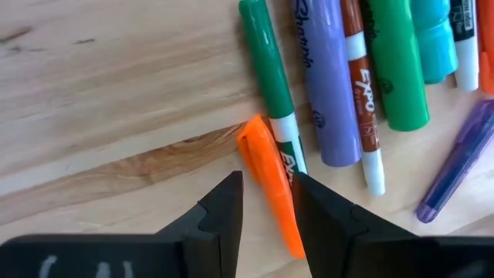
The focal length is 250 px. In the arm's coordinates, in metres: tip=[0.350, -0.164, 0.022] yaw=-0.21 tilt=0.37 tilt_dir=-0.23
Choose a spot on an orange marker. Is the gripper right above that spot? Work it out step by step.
Orange marker: at (262, 157)
Going straight down, the gripper lands at: (261, 173)
Error right in the image ≈ 0.000 m
Error up in the image ≈ 0.008 m
Image right, in the arm's axes = (cos(yaw), sin(yaw)) = (cos(-0.21), sin(-0.21)) = (0.978, -0.208)
Image up, in the arm's axes = (-sin(yaw), cos(yaw)) = (0.208, 0.978)
Move = error right × image right + error up × image up = 0.000 × (0.978, -0.208) + 0.008 × (0.208, 0.978) = (0.002, 0.008) m
Target = tip + move = (0.350, -0.164) + (0.002, 0.008) = (0.352, -0.156) m
Distance to move = √(0.002² + 0.008²) = 0.008 m
Lined up (within 0.02 m)? 0.008 < 0.02, so yes
